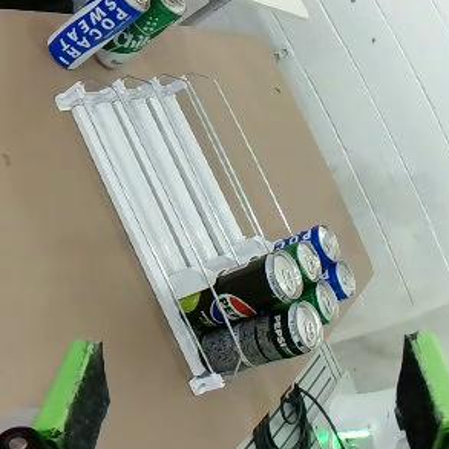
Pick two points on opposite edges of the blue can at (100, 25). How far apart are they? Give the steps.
True size ≈ 4.9 cm
Edges: (84, 6), (111, 38)
Size in the image = sqrt((111 - 84)^2 + (38 - 6)^2) = 42 px
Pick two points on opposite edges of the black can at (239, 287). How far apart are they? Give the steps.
True size ≈ 5.0 cm
Edges: (233, 272), (252, 315)
Size in the image = sqrt((252 - 233)^2 + (315 - 272)^2) = 47 px
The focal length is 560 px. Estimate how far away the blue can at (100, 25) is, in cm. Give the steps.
Distance = focal length * true size / size in the image = 560 * 4.9 / 42 = 65.3 cm
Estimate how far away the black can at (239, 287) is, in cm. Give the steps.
Distance = focal length * true size / size in the image = 560 * 5.0 / 47 = 59.6 cm
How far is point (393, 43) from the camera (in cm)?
191.8
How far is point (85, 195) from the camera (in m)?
0.604
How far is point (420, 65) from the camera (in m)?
1.863
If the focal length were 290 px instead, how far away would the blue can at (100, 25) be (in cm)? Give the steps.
Distance = focal length * true size / size in the image = 290 * 4.9 / 42 = 33.8 cm
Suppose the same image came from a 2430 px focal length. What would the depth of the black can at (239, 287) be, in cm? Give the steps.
Distance = focal length * true size / size in the image = 2430 * 5.0 / 47 = 258.5 cm
